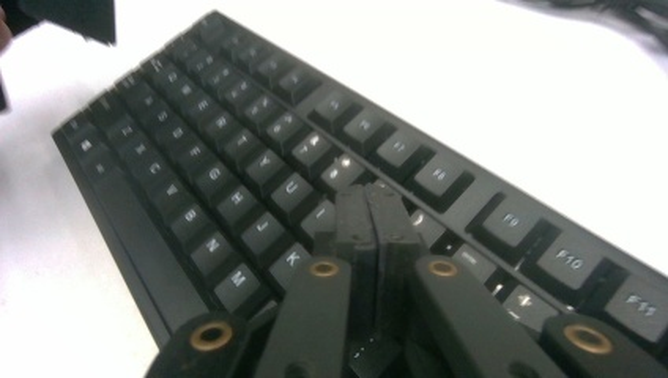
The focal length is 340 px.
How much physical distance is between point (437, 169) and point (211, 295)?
0.309 feet

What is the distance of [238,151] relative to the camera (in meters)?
0.149

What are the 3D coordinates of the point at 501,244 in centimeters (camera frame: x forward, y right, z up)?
(10.6, 5.3, -1.7)

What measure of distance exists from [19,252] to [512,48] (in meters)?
0.277

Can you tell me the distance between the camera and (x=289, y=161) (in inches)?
5.73

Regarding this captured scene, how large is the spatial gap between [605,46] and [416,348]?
17.7cm

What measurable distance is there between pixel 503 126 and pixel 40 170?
0.261 metres

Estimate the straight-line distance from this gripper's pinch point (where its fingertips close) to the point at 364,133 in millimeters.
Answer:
40

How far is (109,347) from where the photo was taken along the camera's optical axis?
0.462 ft

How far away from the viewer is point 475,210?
11.6cm

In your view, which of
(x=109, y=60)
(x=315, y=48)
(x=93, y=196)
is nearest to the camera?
(x=93, y=196)

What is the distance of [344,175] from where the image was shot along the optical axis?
0.429 feet

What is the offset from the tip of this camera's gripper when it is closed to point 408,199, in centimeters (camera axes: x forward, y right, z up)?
(1.1, 1.8, 0.5)

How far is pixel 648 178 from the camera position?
0.127 meters

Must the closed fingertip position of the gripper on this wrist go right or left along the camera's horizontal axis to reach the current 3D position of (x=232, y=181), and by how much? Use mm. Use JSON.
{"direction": "left", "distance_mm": 51}

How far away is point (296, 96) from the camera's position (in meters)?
0.160

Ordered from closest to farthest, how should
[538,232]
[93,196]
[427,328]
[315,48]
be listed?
1. [427,328]
2. [538,232]
3. [93,196]
4. [315,48]

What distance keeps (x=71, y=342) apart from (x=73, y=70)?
209 mm

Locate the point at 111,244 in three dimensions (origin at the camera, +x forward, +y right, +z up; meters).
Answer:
(0.150, -0.098, -0.024)

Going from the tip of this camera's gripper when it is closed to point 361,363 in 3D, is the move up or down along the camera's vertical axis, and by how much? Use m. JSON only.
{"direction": "down", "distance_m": 0.034}

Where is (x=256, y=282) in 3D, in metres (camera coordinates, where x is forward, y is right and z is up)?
(0.118, -0.027, -0.032)

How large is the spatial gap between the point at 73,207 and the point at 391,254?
19.0cm

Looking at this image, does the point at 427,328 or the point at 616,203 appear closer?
the point at 427,328

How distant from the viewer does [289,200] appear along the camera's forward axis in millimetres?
131

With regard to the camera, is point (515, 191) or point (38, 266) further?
point (38, 266)

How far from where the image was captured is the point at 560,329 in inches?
2.18

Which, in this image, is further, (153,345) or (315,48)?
(315,48)
